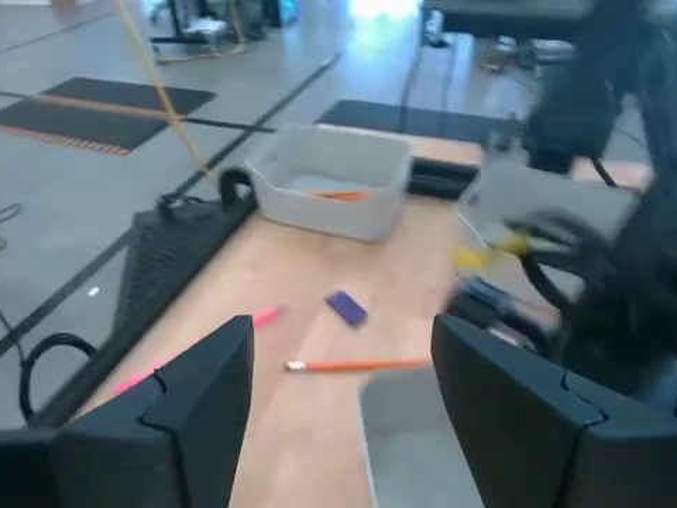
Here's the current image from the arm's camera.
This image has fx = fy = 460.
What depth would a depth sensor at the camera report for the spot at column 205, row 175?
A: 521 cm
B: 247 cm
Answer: B
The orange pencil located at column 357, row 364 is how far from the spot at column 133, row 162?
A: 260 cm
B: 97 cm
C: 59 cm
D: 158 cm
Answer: A
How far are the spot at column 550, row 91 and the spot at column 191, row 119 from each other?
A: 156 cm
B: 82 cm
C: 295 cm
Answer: C
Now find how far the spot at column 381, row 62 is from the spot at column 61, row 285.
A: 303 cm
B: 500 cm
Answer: A
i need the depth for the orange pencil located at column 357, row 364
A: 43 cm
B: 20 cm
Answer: A
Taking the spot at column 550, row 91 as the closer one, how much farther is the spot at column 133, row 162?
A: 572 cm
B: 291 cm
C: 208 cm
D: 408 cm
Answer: C
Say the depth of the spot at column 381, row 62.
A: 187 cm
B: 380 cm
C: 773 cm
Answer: B
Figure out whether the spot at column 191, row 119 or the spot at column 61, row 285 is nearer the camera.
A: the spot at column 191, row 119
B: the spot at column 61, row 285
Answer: B
